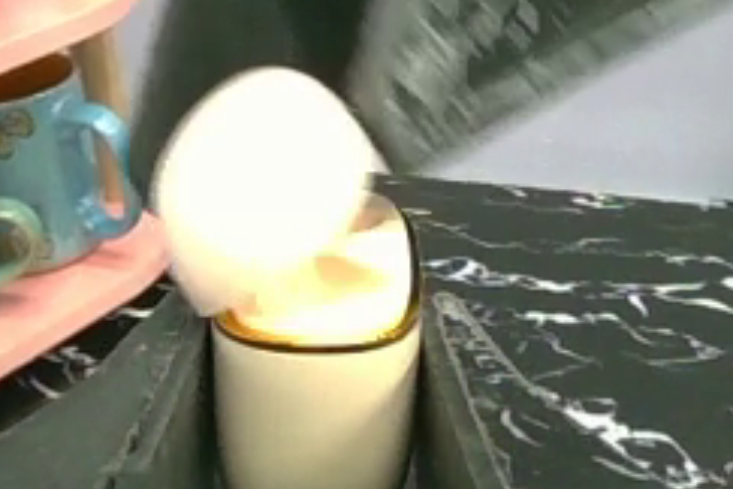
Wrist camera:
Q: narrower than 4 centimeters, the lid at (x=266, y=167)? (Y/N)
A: Y
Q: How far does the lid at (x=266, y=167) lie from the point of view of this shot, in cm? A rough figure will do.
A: 12
